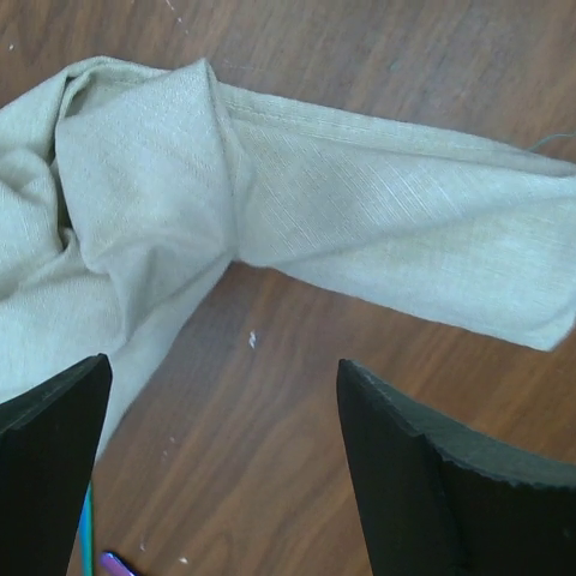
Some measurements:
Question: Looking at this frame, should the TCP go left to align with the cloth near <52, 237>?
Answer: Yes.

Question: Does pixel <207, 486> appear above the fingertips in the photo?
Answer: No.

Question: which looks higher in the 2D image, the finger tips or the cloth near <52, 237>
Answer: The cloth near <52, 237>.

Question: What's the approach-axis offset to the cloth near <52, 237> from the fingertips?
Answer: 58 millimetres.

